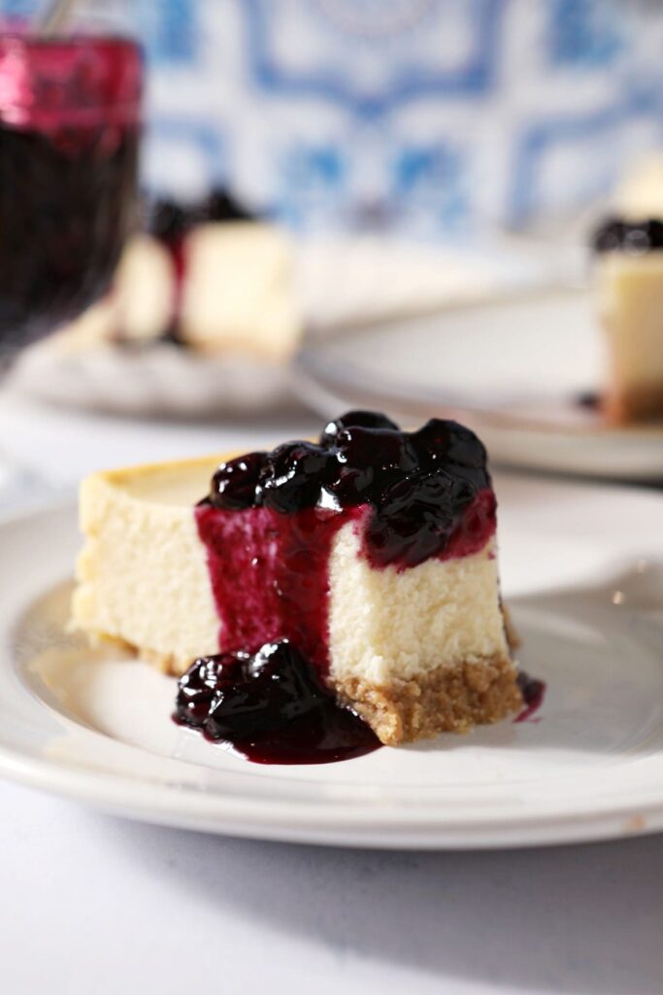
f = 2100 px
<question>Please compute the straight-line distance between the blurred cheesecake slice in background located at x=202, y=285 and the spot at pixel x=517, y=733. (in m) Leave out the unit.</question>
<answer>0.428</answer>
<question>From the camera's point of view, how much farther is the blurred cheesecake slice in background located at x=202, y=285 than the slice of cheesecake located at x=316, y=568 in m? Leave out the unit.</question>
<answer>0.392</answer>
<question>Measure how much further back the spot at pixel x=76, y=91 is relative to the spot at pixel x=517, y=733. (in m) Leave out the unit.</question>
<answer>0.139</answer>
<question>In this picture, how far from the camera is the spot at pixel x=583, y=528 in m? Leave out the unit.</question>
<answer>0.502</answer>
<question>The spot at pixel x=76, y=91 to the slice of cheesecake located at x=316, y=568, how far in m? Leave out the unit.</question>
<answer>0.190</answer>
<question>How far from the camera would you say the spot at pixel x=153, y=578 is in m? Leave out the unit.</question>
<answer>0.444</answer>
